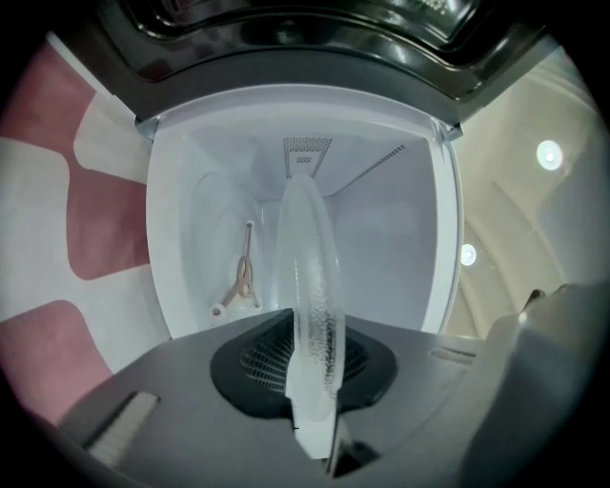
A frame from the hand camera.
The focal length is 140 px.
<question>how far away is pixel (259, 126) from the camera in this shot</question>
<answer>About 3.0 in from the camera.</answer>
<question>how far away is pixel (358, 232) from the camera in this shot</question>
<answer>About 9.0 in from the camera.</answer>
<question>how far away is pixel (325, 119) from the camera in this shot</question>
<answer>About 2.8 in from the camera.</answer>
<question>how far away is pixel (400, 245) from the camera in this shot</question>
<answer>About 5.2 in from the camera.</answer>
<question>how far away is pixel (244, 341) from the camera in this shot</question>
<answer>About 2.5 in from the camera.</answer>
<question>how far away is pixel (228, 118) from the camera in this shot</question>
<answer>About 2.5 in from the camera.</answer>
